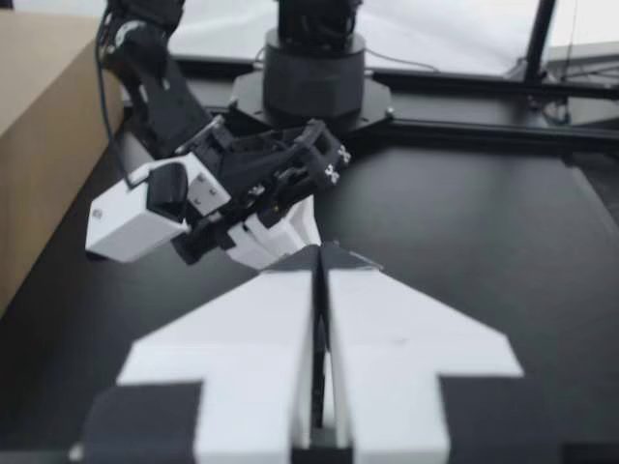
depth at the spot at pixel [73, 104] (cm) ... 57
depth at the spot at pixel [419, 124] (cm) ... 76
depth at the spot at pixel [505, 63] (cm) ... 95
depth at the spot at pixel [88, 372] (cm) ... 43
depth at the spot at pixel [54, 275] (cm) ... 51
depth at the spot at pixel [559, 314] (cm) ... 51
